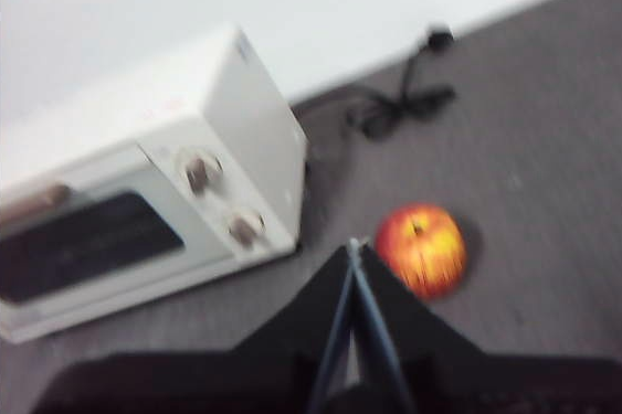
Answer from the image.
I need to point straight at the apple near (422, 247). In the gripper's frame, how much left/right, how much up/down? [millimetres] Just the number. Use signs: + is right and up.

53, -131

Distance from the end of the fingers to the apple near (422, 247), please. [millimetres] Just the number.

263

